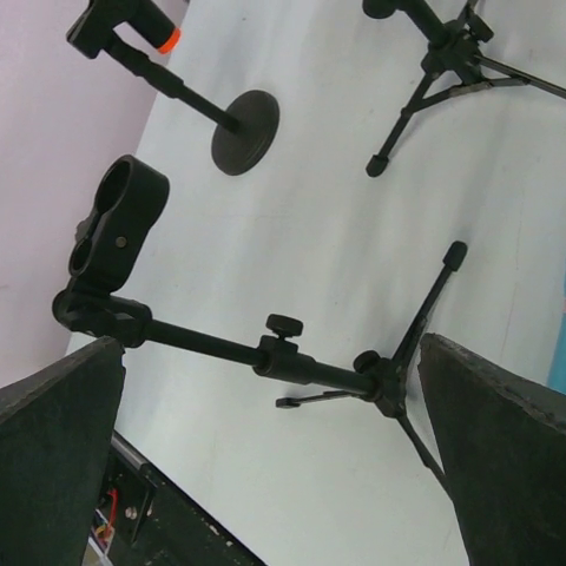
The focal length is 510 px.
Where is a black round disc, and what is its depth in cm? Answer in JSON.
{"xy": [238, 147], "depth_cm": 62.2}
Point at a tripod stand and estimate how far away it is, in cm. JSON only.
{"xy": [454, 38], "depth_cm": 36.1}
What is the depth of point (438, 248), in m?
0.406
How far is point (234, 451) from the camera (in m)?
0.505
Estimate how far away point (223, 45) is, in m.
0.745
